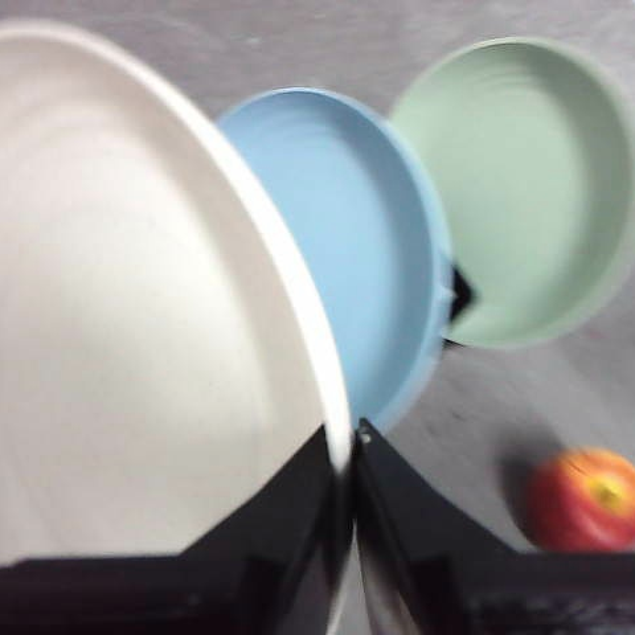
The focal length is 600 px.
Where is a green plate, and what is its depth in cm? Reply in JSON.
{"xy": [525, 138], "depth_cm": 39.4}
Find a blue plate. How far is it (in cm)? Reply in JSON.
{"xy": [355, 199], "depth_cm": 31.9}
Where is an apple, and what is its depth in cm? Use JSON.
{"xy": [588, 495], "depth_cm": 36.3}
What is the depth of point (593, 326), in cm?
51.1
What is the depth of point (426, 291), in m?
0.28
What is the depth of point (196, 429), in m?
0.16
